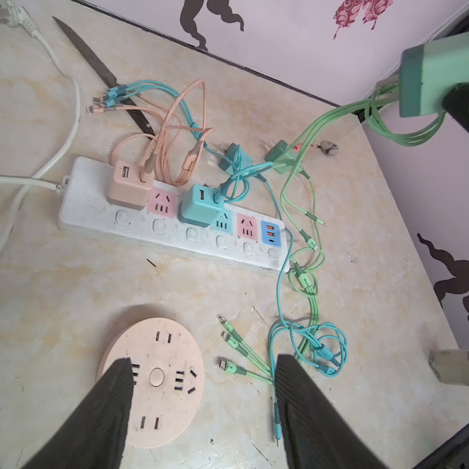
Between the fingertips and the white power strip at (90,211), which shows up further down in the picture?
the fingertips

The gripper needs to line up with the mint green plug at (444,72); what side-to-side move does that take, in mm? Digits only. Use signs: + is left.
-161

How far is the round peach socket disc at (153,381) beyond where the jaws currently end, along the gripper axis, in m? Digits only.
0.095

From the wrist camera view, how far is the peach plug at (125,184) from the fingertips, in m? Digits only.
0.196

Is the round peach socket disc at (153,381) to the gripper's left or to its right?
left

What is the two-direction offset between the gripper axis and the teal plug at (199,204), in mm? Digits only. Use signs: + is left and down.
2, 23

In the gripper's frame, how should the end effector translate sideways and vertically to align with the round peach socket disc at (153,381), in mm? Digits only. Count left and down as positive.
44, 145

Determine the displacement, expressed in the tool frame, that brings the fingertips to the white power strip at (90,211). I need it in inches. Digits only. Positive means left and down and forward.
4.6, 0.9, 7.4

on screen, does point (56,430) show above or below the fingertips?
below

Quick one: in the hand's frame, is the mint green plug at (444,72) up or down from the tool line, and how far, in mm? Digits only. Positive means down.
-94

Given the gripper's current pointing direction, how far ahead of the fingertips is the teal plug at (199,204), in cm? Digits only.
20.3

